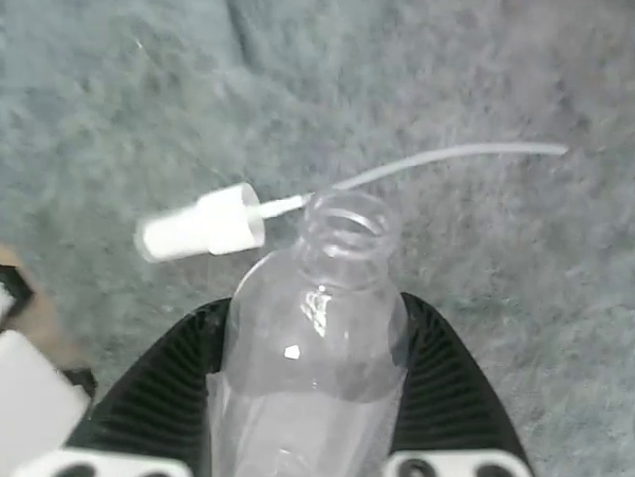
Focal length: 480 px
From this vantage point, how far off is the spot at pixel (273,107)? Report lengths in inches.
6.4 inches
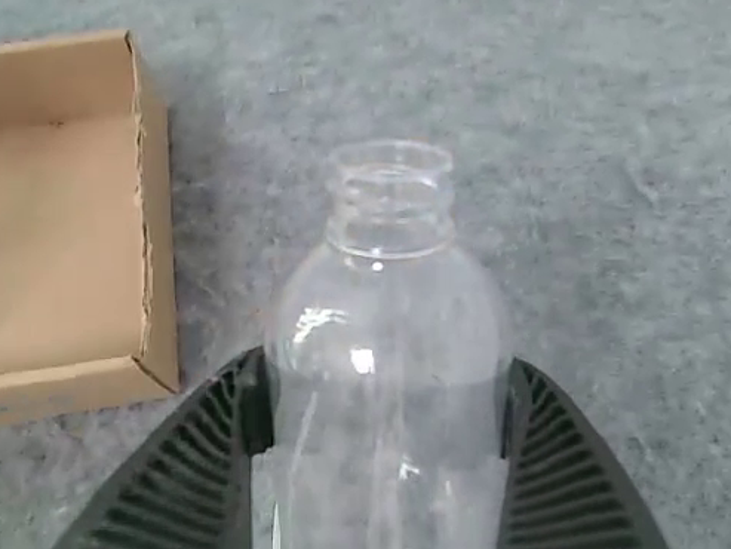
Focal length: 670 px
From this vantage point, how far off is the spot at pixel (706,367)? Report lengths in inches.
10.8 inches
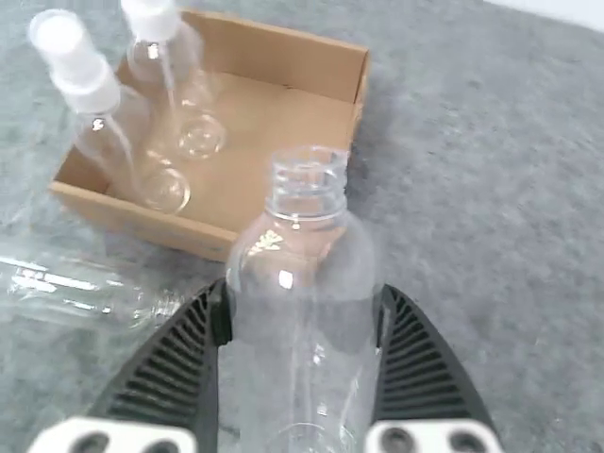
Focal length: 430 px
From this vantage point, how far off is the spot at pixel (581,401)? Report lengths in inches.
9.7 inches
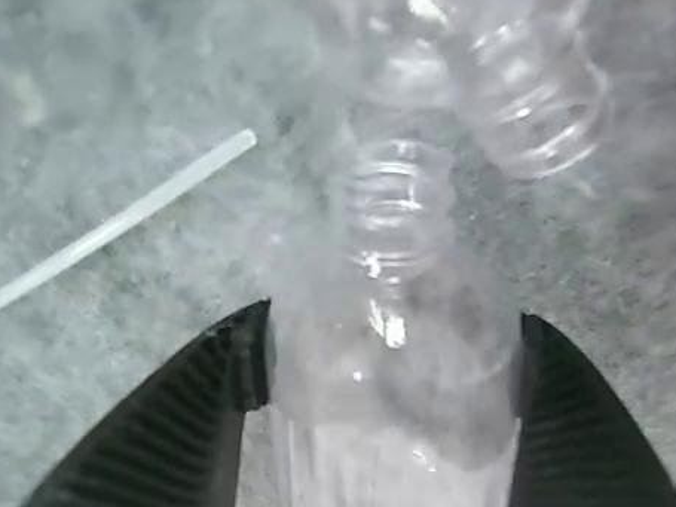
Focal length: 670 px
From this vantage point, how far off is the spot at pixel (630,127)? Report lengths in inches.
4.7 inches
